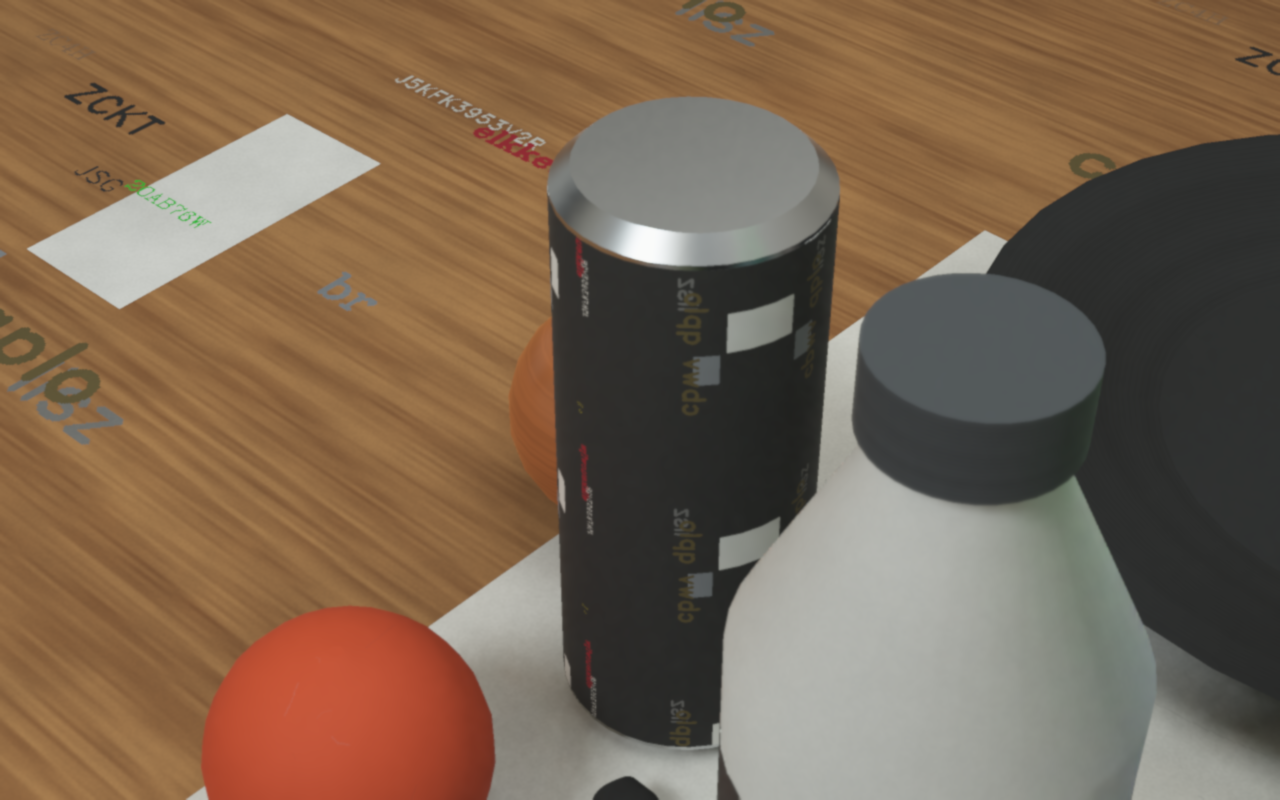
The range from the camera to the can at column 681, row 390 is 35.6 centimeters.
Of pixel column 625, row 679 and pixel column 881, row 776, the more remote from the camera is pixel column 625, row 679.
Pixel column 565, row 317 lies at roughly 36.3 centimeters from the camera.
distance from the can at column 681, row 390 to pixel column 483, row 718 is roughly 7.7 centimeters
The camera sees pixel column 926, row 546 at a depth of 24.7 centimeters.
